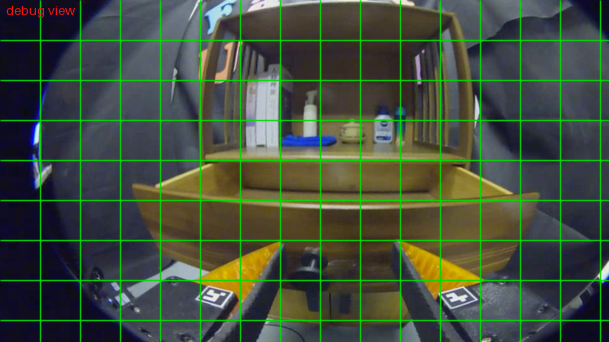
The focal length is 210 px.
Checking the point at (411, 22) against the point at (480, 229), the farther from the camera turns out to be the point at (411, 22).
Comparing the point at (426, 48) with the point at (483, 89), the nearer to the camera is the point at (426, 48).
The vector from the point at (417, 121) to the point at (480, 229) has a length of 21.1 inches.
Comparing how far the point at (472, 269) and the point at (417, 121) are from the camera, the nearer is the point at (472, 269).
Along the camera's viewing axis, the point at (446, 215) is 5.7 inches out.
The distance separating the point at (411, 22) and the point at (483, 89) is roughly 25.2 inches.
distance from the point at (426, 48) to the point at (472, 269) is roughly 24.4 inches
